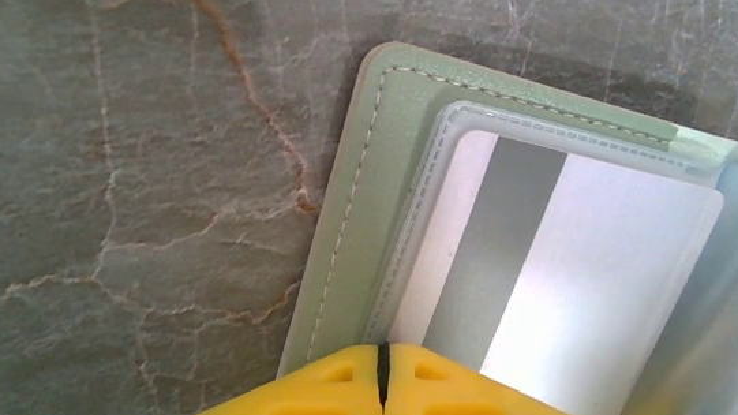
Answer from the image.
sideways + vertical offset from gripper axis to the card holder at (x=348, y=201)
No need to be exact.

1 centimeter to the left / 3 centimeters up.

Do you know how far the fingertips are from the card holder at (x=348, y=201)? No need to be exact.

3 centimeters.

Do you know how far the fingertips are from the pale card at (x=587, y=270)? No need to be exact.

4 centimeters.

